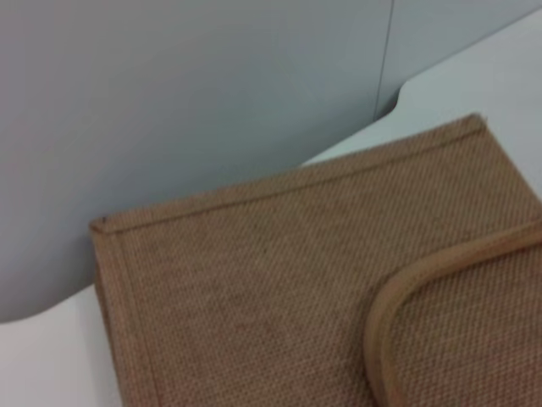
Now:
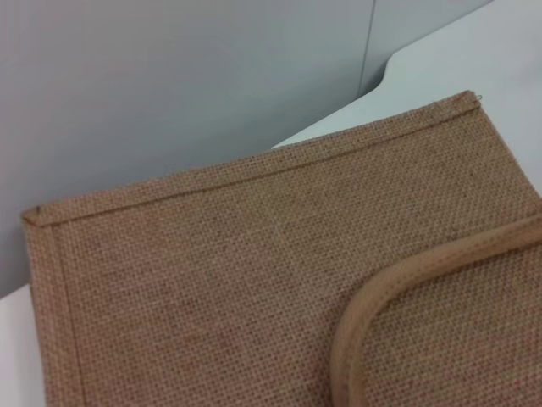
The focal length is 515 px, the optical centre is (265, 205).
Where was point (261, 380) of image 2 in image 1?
[303, 359]
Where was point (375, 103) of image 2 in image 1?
[391, 126]
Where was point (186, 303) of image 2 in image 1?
[235, 296]
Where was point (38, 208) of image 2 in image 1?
[104, 218]
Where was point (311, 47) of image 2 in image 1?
[332, 77]
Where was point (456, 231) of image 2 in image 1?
[469, 234]
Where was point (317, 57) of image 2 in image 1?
[338, 86]
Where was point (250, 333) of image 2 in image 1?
[291, 321]
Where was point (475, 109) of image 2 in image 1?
[482, 129]
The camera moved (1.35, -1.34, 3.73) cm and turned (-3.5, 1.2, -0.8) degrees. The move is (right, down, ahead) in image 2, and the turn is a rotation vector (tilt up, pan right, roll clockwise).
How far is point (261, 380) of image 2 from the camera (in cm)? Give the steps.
In image 1: (303, 359)
Lens distortion: small
Without the rotation = (303, 359) rotated by (3.5, -1.2, 0.8) degrees = (290, 326)
Shift in y = 326 - 380 = -54 px
Pixels from centre = 326 - 205 = 121 px
Depth = (focal length * move down - pixels from centre * move ahead) / shift = (515 * (-1.34) - 121 * 3.73) / (-54) = (-690.1 - 451.33) / (-54) = -1141.43 / (-54) = 21.1 cm
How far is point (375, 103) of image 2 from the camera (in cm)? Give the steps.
In image 1: (391, 126)
Lens distortion: small
Without the rotation = (391, 126) rotated by (3.5, -1.2, 0.8) degrees = (382, 96)
Shift in x = 382 - 375 = 7 px, too small to triangulate
Depth ≈ 37.1 cm
